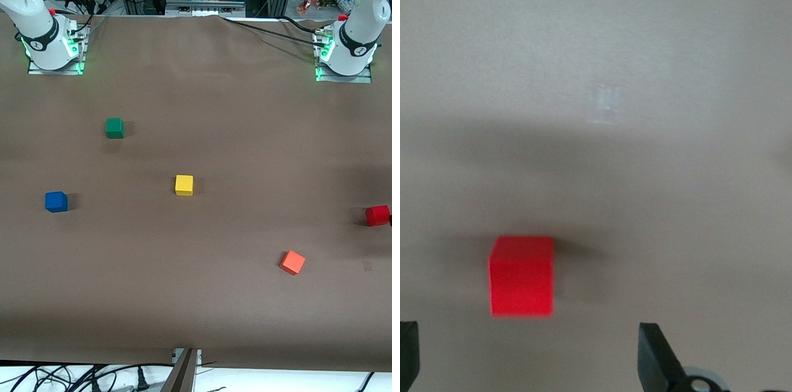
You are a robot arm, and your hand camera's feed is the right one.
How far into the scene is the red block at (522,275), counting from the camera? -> About 28.3 centimeters.
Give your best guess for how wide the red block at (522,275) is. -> Something like 5.0 centimeters.
